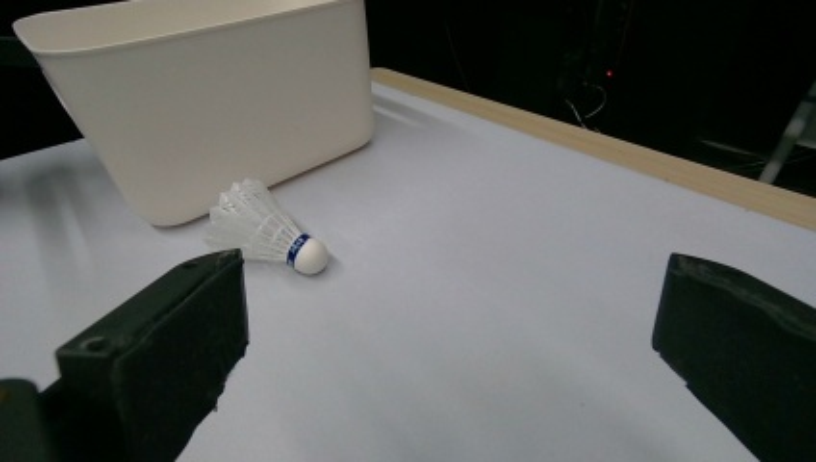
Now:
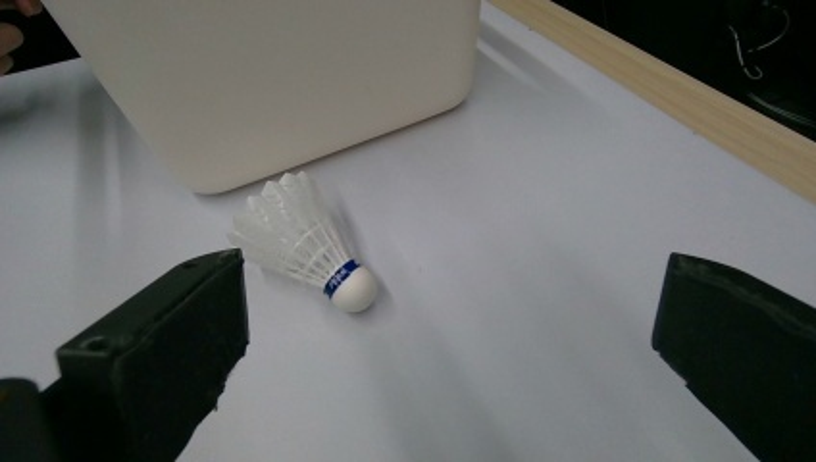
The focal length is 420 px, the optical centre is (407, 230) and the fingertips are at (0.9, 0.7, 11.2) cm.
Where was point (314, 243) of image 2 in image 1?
[275, 223]
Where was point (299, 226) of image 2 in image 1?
[261, 212]
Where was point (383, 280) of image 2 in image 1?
[331, 251]
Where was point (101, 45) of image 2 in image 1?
[90, 103]
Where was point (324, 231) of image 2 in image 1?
[281, 215]
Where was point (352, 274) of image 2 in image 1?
[306, 243]
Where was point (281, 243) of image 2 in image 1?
[249, 226]
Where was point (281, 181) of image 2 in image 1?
[244, 183]
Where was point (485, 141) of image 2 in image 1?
[392, 163]
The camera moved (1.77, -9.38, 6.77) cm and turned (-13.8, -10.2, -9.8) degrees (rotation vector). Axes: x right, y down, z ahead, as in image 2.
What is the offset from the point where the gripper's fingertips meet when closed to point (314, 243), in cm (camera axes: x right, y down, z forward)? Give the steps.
Same point in image 1: (275, 223)
Lens distortion: small
With the camera's turn undone = (275, 223) rotated by (13.8, 10.2, 9.8) degrees = (362, 106)
Parallax in y = 106 - 243 = -137 px
Pixels from centre = 106 - 230 = -124 px
Depth = (focal length × move down - pixels from centre × move ahead) / parallax = (420 × (-9.38) - (-124) × 6.77) / (-137) = (-3939.6 - (-839.48)) / (-137) = -3100.12 / (-137) = 22.6 cm
Right of the camera = (x - centre x) × depth / focal length = (314 - 407) × 22.6 / 420 = -5.0 cm
Down from the camera = (y - centre y) × depth / focal length = (243 - 230) × 22.6 / 420 = 0.7 cm
From the fingertips = (right, down, depth) - fingertips = (-5.0, 0.7, 22.6) - (0.9, 0.7, 11.2) = (-5.9, 0.0, 11.4) cm
Between the fingers? no
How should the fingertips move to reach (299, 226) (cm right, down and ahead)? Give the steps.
Same point in image 1: (261, 212)
Lens distortion: small
With the camera's turn undone = (261, 212) rotated by (13.8, 10.2, 9.8) degrees = (350, 92)
Parallax in y = 92 - 226 = -134 px
Pixels from centre = 92 - 230 = -138 px
Depth = (focal length × move down - pixels from centre × move ahead) / parallax = (420 × (-9.38) - (-138) × 6.77) / (-134) = (-3939.6 - (-934.26)) / (-134) = -3005.34 / (-134) = 22.4 cm
Right of the camera = (x - centre x) × depth / focal length = (299 - 407) × 22.4 / 420 = -5.8 cm
Down from the camera = (y - centre y) × depth / focal length = (226 - 230) × 22.4 / 420 = -0.2 cm
From the fingertips = (right, down, depth) - fingertips = (-5.8, -0.2, 22.4) - (0.9, 0.7, 11.2) = (-6.7, -0.9, 11.2) cm
Between the fingers? no
